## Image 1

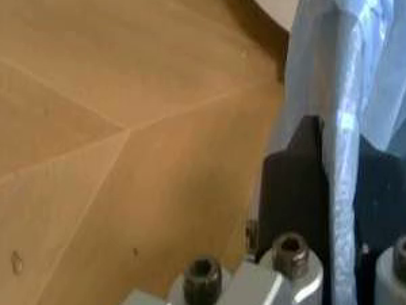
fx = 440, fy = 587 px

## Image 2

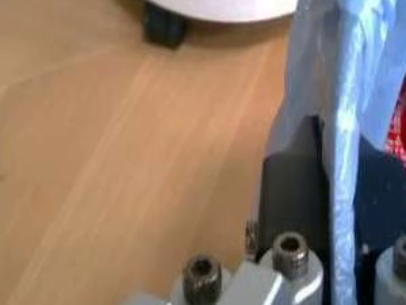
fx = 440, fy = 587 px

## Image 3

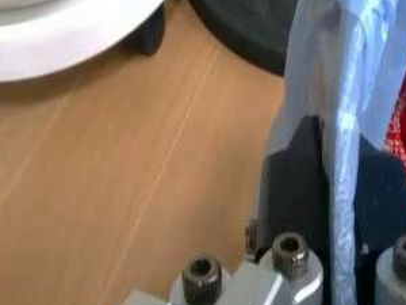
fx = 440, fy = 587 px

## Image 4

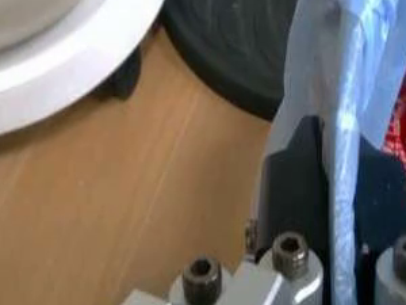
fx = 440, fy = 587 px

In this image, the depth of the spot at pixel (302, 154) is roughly 110 millimeters.
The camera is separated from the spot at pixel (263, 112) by 492 millimeters.
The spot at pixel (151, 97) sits 522 millimeters from the camera.
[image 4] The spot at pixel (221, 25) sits 504 millimeters from the camera.
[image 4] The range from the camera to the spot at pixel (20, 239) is 462 millimeters.
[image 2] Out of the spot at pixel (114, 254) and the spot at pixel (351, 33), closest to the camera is the spot at pixel (351, 33).
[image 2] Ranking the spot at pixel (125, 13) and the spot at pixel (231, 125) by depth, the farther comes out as the spot at pixel (125, 13).
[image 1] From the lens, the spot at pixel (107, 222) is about 446 millimeters away.
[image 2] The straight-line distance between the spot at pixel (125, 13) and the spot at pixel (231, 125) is 201 millimeters.
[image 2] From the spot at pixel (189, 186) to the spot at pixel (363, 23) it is 409 millimeters.
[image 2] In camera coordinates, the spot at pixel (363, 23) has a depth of 102 millimeters.
